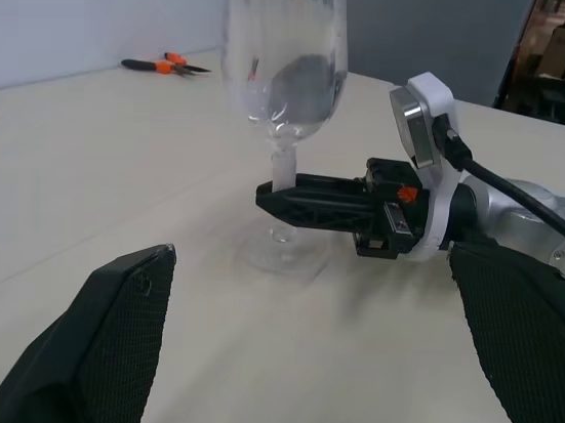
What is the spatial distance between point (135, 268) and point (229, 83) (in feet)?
0.532

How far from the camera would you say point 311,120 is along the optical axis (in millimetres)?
220

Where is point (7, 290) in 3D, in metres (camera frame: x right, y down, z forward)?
(-0.182, 0.052, 0.263)

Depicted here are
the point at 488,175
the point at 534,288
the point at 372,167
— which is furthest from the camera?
the point at 372,167

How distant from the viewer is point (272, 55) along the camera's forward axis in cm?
20.6

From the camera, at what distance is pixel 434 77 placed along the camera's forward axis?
220mm

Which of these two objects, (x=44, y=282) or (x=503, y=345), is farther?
(x=44, y=282)

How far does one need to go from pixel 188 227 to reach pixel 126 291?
268 millimetres

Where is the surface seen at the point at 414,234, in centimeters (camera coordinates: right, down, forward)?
(7.9, 1.4, 24.4)

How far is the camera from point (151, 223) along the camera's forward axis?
0.335 m

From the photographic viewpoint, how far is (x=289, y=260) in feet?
1.030

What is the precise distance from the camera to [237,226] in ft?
1.125

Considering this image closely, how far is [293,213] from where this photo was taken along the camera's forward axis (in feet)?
0.810

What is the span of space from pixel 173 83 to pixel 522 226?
573 mm

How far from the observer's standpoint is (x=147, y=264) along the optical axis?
0.085 m

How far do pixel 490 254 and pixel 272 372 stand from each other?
175mm

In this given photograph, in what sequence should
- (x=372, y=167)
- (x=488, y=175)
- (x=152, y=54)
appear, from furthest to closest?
(x=152, y=54), (x=372, y=167), (x=488, y=175)

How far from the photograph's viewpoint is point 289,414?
21.1cm

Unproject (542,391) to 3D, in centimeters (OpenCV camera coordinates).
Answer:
(4.5, 3.1, 6.9)

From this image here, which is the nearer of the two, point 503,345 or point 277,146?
point 503,345

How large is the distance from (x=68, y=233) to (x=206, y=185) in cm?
12.9

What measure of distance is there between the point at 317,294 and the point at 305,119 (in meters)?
0.130
